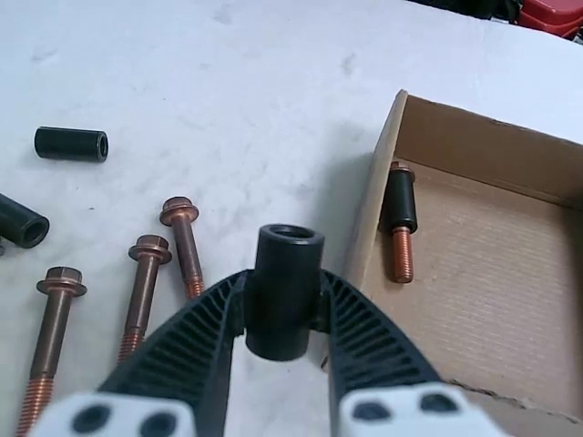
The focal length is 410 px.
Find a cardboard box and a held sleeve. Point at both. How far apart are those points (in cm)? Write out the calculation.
Cardboard box: at (510, 155), depth ≈ 24.5 cm
Held sleeve: at (287, 256), depth ≈ 11.7 cm
Difference in the image plane ≈ 13.8 cm
Depth difference = 24.5 − 11.7 = 12.8 cm
Total distance = √(difference in the image plane² + depth difference²) = √(13.8² + 12.8²) = 18.8 cm
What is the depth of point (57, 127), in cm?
25.8
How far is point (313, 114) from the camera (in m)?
0.295
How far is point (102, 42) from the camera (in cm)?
31.1
